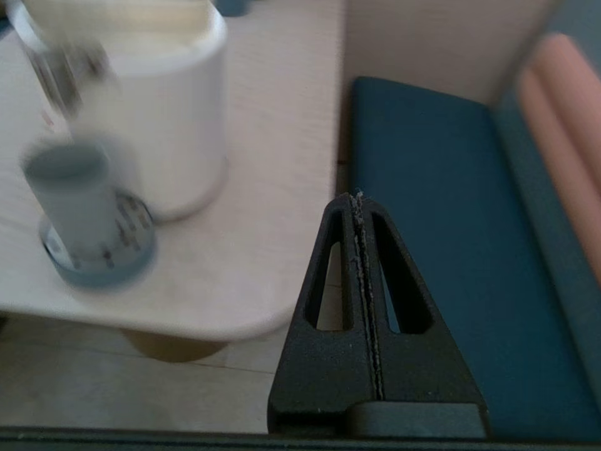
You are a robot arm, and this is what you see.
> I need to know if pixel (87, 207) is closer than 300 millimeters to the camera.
No.
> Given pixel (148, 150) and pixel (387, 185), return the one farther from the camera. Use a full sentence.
Between pixel (148, 150) and pixel (387, 185), the more distant from the lens is pixel (387, 185).
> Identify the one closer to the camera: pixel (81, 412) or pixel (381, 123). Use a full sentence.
Between pixel (81, 412) and pixel (381, 123), the one more in the foreground is pixel (81, 412).
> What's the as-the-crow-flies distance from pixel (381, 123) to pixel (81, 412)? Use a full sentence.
Measured in 3D, the distance from pixel (381, 123) to pixel (81, 412) is 1174 millimeters.
